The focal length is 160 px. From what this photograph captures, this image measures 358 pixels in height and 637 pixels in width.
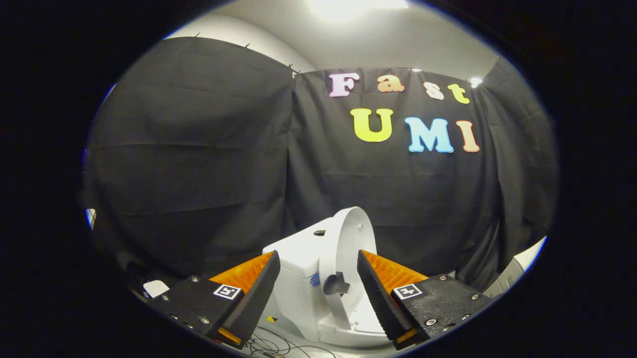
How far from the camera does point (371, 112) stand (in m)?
1.101

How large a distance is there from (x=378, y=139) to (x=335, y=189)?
0.510 meters

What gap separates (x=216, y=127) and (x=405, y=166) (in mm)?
1226

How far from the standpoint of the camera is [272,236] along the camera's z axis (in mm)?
1035

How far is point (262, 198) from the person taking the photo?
3.292 feet

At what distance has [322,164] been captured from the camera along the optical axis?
115.1 cm

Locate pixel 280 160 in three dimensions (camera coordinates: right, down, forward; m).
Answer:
(-0.303, -0.206, 1.145)

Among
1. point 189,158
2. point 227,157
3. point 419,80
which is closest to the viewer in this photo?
point 189,158

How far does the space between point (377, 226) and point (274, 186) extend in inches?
30.24

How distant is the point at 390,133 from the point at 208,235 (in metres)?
1.376

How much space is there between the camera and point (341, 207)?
1102mm

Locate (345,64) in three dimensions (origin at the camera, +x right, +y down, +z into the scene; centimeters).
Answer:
(45.2, -274.4, 234.0)

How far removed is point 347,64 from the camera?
2.325 meters

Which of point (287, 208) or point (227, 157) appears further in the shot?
point (287, 208)

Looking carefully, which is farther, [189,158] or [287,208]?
[287,208]

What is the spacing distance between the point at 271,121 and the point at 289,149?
0.950 feet

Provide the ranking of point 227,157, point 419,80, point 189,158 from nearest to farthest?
point 189,158 < point 227,157 < point 419,80

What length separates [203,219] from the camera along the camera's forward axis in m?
0.679

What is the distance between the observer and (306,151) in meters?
1.198

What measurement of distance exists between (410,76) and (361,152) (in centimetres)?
105.5

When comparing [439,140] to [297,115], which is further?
[297,115]

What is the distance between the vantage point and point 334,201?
111.7 cm

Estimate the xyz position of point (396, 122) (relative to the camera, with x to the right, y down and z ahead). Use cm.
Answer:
(54.9, -54.0, 103.6)
